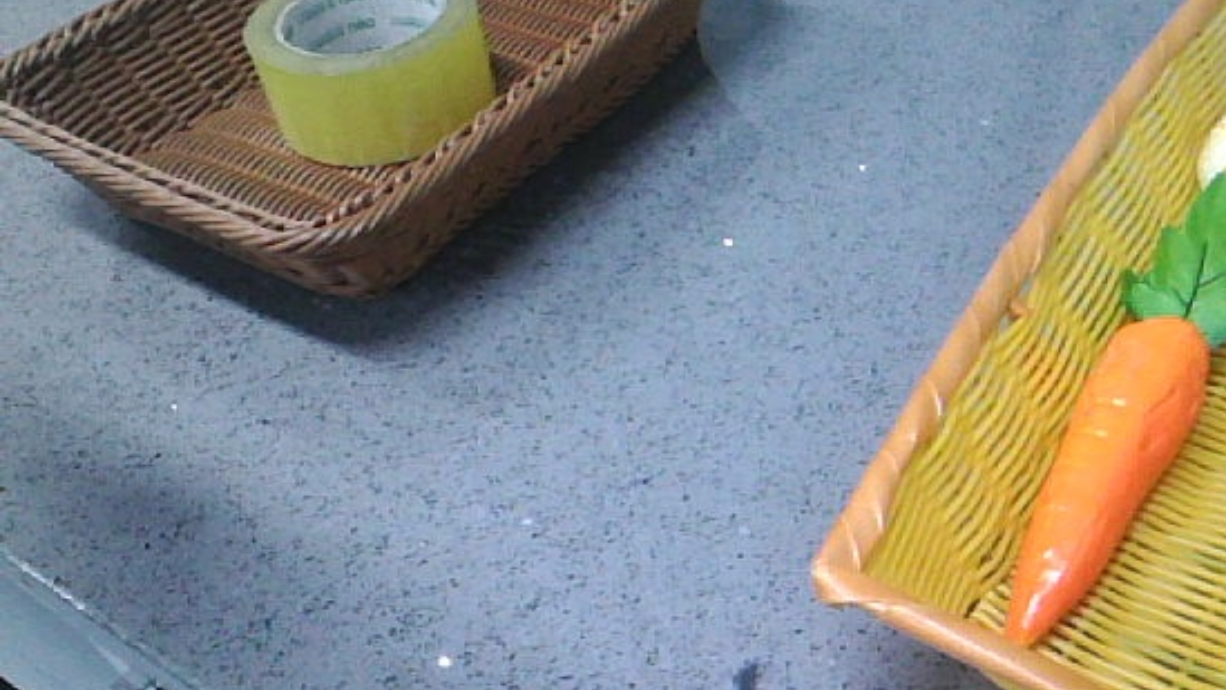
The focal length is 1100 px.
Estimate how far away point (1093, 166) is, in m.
0.425
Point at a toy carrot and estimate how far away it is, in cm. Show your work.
Location: (1144, 394)
Endpoints: (1084, 390), (1185, 438)
Span in the image = sqrt((1185 - 1084)^2 + (438 - 390)^2) = 112 px
Actual span: about 3.7 cm
Depth = focal length * actual span / span in the image = 1100 * 3.7 / 112 = 36.3 cm
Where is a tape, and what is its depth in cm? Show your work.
Location: (369, 70)
Endpoints: (260, 75), (492, 75)
Span in the image = 492 - 260 = 232 px
Actual span: about 10.7 cm
Depth = focal length * actual span / span in the image = 1100 * 10.7 / 232 = 50.7 cm
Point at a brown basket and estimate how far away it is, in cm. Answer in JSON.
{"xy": [141, 99], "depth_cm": 56.2}
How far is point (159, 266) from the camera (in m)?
0.518
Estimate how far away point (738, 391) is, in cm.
44.4
